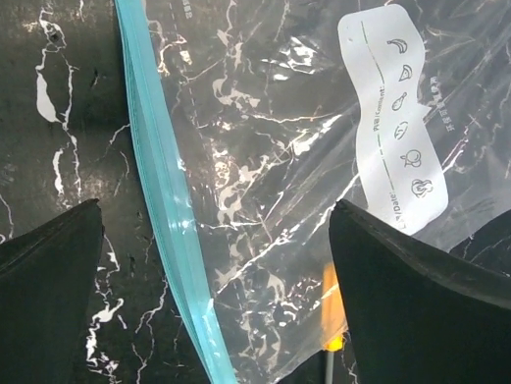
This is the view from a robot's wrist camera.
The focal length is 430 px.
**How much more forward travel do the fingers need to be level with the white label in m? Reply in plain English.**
About 0.093 m.

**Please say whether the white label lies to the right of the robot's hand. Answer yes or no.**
yes

